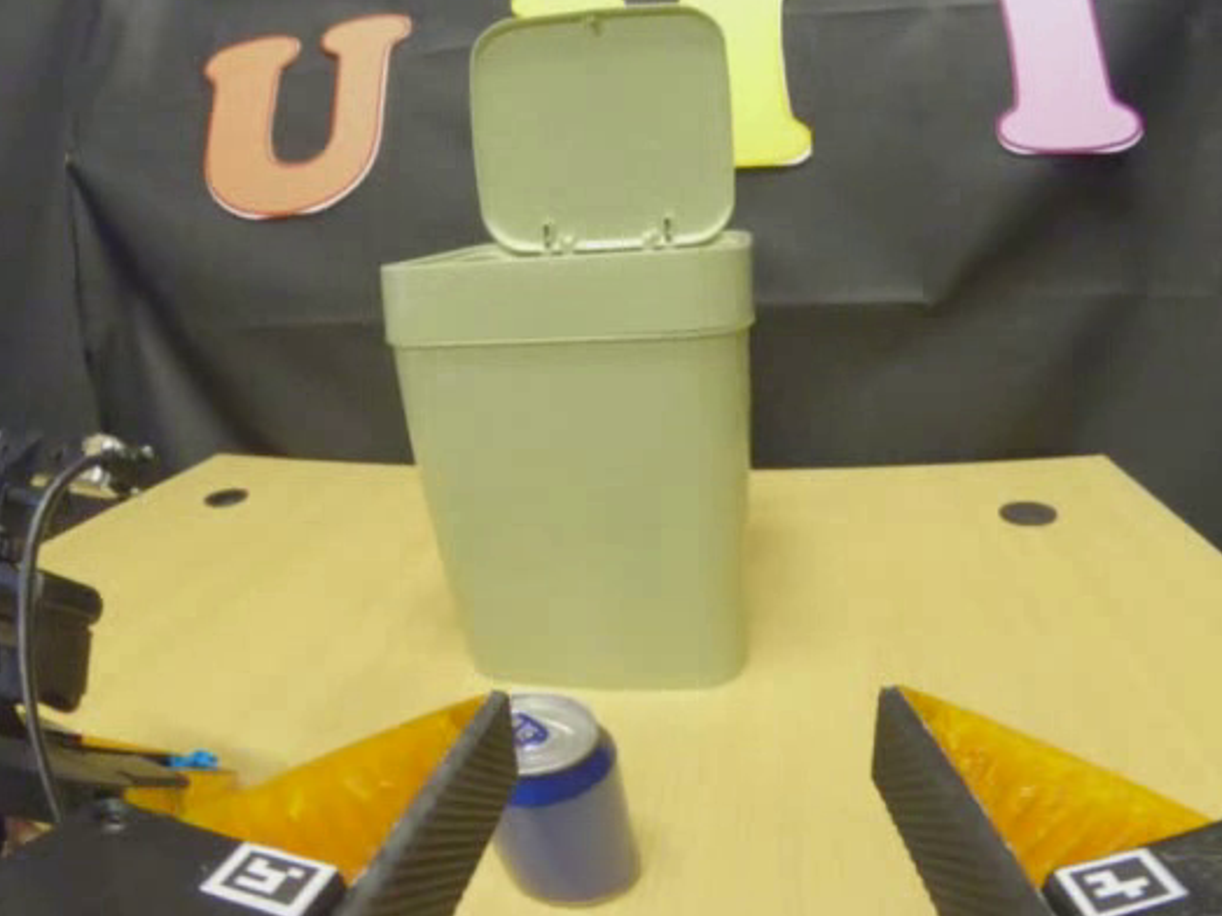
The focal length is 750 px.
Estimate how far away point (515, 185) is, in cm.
53.4
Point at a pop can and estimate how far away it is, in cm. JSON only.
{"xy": [566, 797], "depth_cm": 22.8}
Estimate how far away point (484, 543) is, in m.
0.416
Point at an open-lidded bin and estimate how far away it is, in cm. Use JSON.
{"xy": [582, 449], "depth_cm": 39.1}
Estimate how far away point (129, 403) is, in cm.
89.2
